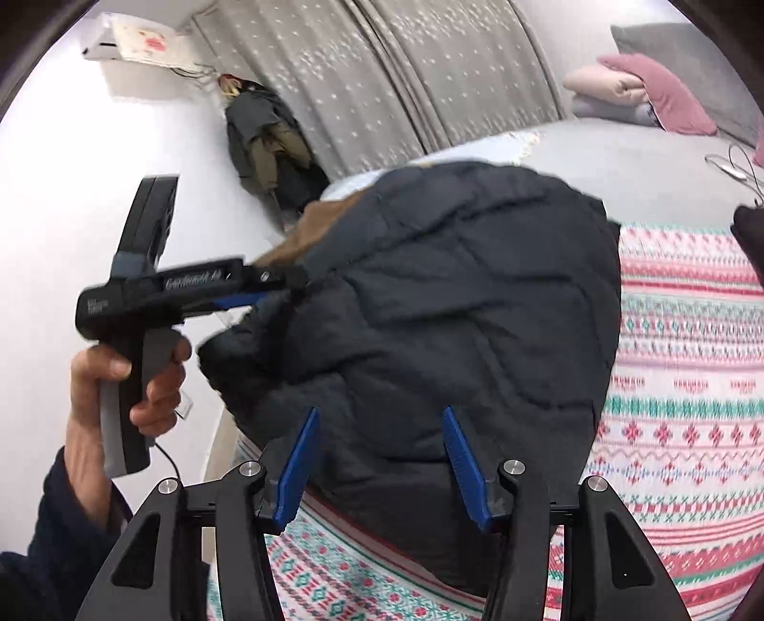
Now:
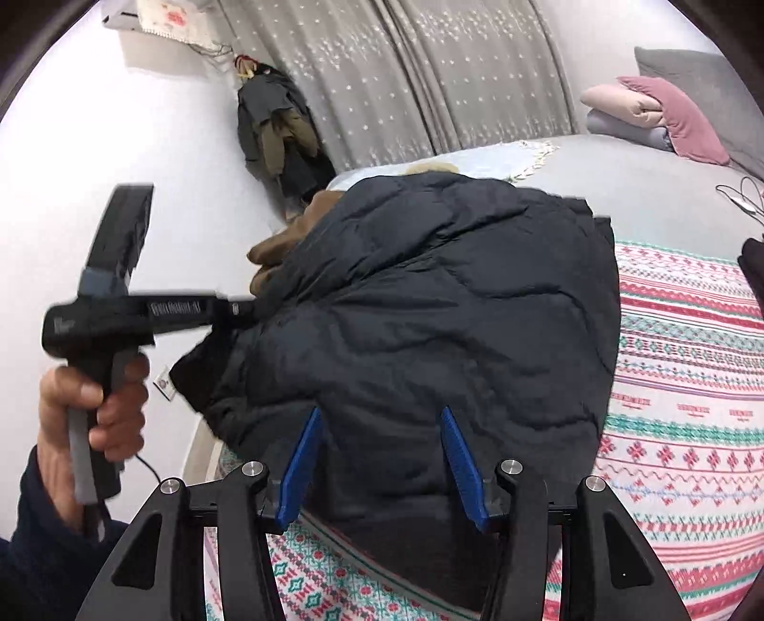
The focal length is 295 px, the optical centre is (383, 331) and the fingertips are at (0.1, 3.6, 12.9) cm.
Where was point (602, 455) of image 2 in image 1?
[598, 439]
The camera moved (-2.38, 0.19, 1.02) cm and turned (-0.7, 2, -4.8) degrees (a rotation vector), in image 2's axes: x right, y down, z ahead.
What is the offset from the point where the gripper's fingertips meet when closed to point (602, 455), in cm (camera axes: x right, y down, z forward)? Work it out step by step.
In image 1: (598, 439)
Lens distortion: too large to triangulate
Estimated depth ~ 14.6 cm
Right of the camera ~ 14.9 cm
Down from the camera ~ 8.5 cm
From the fingertips = (right, down, depth) - fingertips = (14.9, 8.5, 14.6) - (0.1, 3.6, 12.9) = (14.8, 4.9, 1.7) cm
If I closed now, would that point be between the fingertips? no
